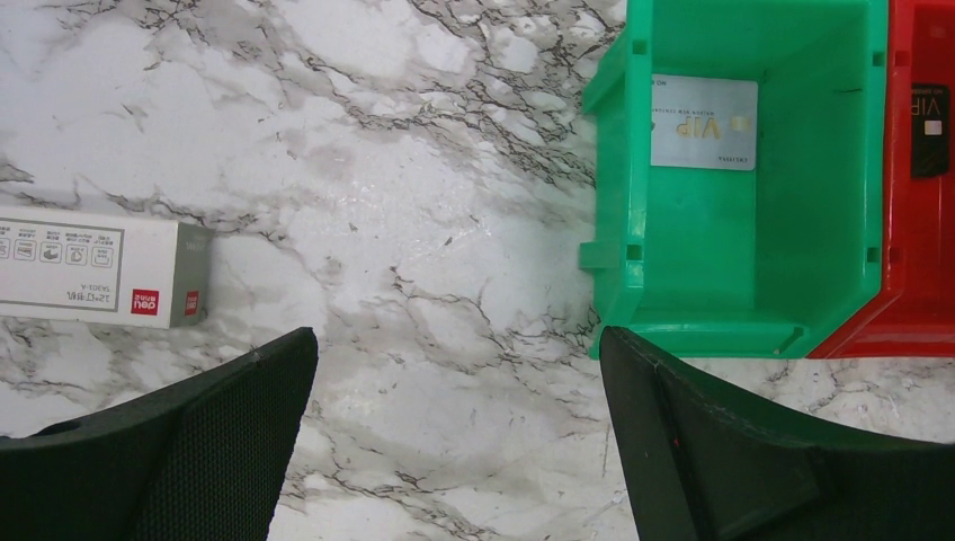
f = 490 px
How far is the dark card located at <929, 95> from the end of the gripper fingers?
roughly 33.8 cm
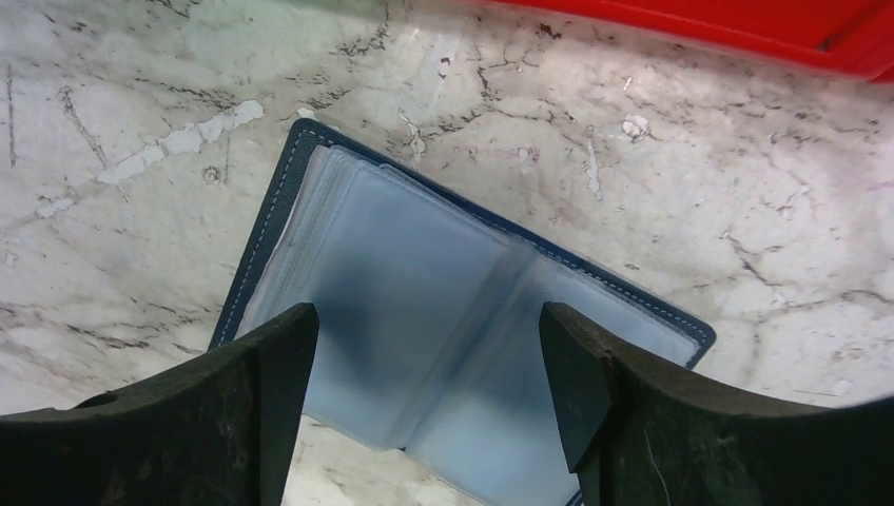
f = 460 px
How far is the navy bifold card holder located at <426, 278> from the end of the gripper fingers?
roughly 1.2 cm
